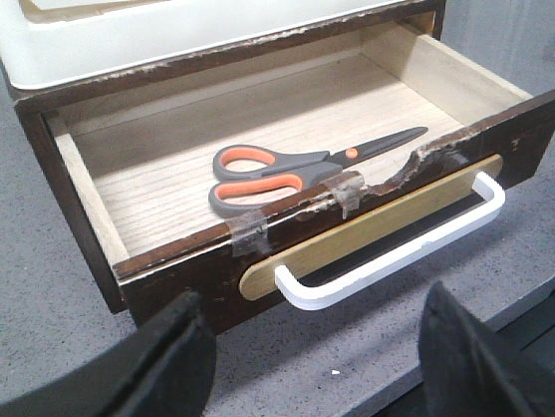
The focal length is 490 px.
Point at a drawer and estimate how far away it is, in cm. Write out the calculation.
Pixel: (134, 149)
Opposite edges: (78, 241), (463, 57)
Size in pixels = √((463 - 78)² + (241 - 57)²) = 427 px
Real size ≈ 34.0 cm
Depth = focal length × real size / size in pixels = 490 × 34.0 / 427 = 39.0 cm
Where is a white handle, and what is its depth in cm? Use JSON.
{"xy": [322, 296], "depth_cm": 25.7}
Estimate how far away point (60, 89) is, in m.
0.295
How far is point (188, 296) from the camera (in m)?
0.106
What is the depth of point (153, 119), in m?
0.426
